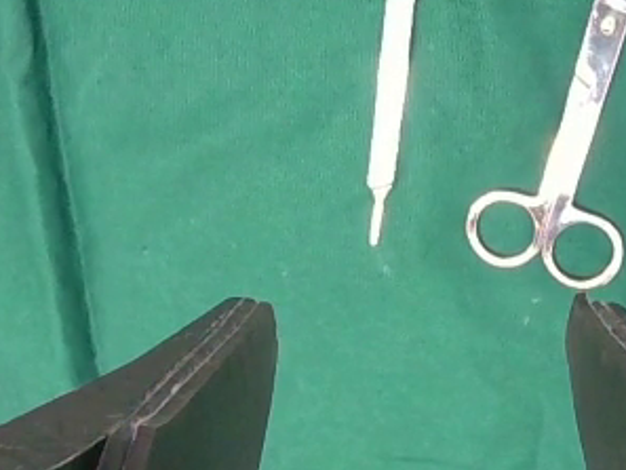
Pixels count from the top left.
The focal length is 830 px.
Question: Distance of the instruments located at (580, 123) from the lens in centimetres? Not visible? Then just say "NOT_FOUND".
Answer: The depth is 24.9 centimetres.

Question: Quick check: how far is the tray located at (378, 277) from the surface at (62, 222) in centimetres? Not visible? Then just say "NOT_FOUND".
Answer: NOT_FOUND

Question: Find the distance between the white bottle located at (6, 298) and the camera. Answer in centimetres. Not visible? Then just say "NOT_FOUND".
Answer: NOT_FOUND

